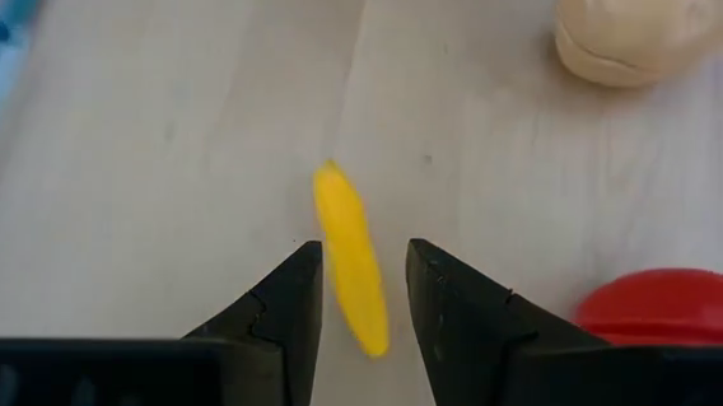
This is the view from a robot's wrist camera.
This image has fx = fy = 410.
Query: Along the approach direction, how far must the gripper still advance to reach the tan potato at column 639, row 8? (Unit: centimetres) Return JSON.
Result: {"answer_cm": 5.1}
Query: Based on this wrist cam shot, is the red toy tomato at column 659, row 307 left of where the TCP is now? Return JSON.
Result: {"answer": false}
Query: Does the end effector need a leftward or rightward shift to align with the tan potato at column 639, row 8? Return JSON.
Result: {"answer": "right"}
